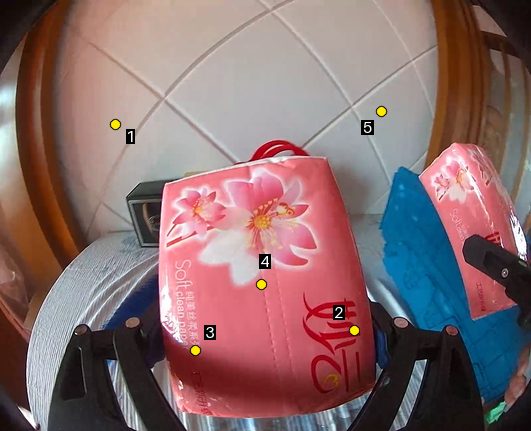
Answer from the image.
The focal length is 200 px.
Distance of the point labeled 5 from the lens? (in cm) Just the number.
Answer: 57.5
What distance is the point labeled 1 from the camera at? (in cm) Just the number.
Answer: 44.0
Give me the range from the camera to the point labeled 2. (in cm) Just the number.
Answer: 6.6
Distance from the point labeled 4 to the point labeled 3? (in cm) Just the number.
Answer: 3.9
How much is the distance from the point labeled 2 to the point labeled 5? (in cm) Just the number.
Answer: 78.9
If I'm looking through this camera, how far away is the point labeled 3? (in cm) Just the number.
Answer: 6.7
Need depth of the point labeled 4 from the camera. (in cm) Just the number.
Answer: 7.6
